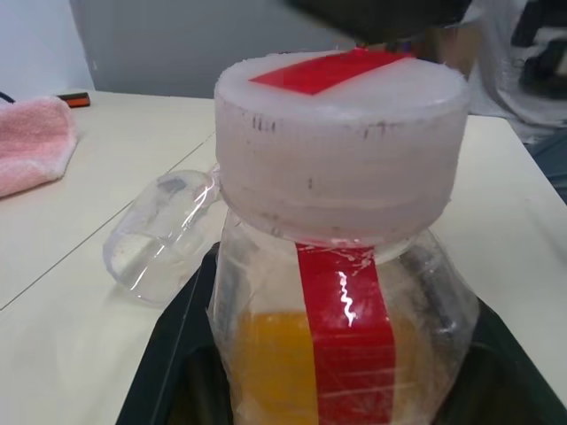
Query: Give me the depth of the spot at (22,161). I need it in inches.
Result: 14.4
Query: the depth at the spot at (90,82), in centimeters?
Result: 79.3
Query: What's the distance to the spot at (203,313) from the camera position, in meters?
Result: 0.066
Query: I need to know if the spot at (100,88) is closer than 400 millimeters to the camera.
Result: no
